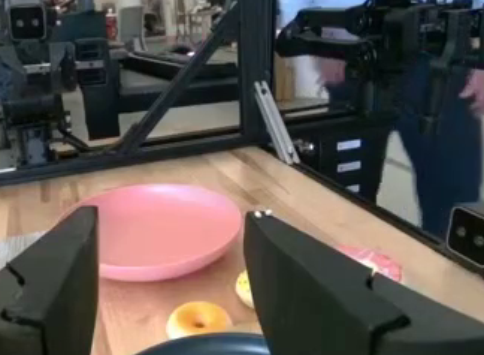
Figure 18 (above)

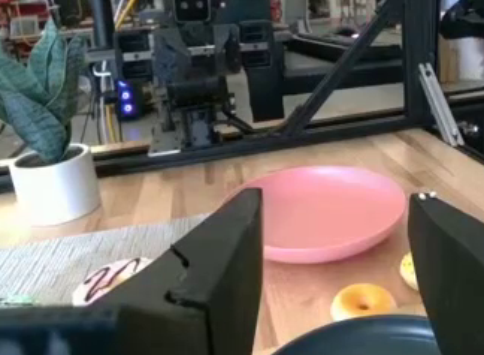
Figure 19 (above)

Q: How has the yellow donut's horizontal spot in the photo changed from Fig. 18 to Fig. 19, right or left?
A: right
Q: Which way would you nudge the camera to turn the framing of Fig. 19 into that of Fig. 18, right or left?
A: right
